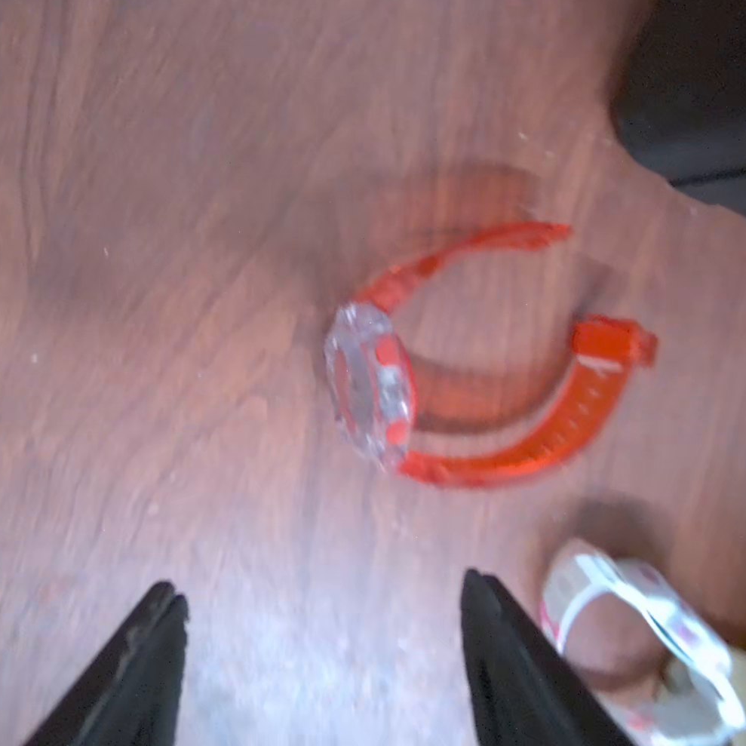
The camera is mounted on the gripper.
1. Am I, at my fingertips, closer than 0.03 metres to the red watch at column 398, row 382? (Y/N)
N.
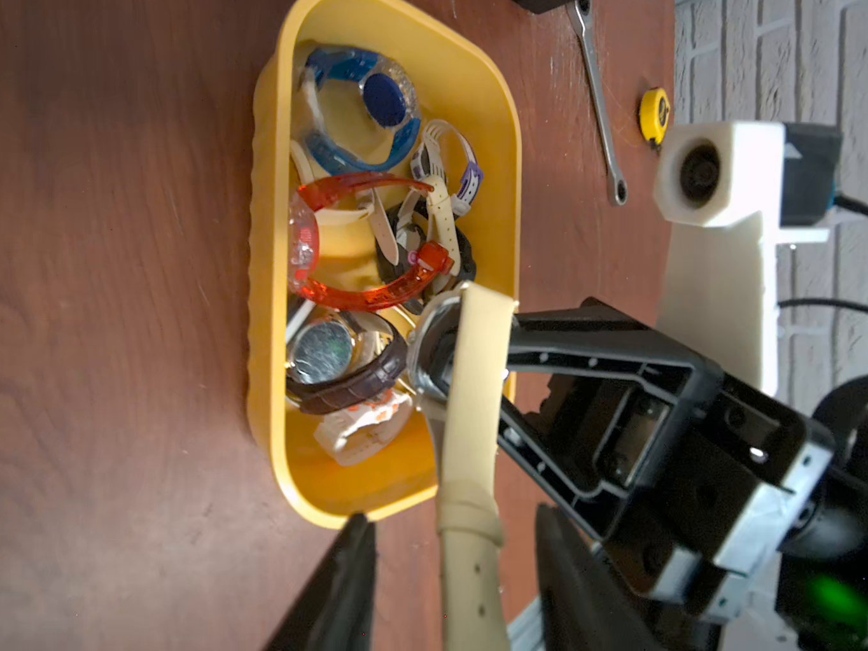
2. Am I, at my fingertips, closer than 0.09 metres to the storage box at column 269, row 218? (Y/N)
N.
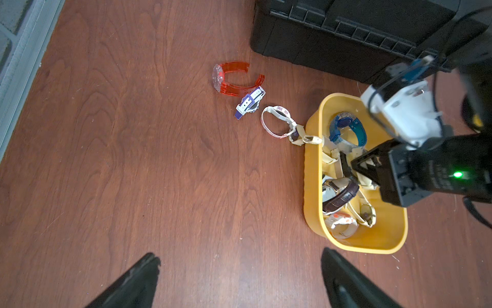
3. Am I, at my fingertips, closer than 0.1 metres to the purple-and-white watch at column 250, row 102? (Y/N)
N.
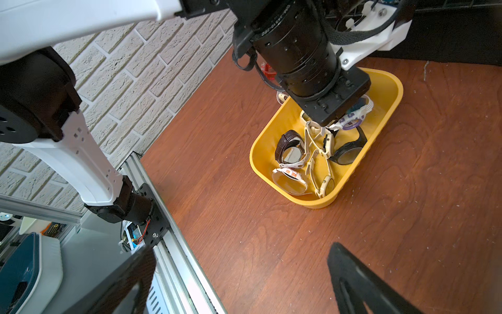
4. Am I, at my fingertips, closer than 0.1 metres to the box at column 312, row 202? (Y/N)
N.
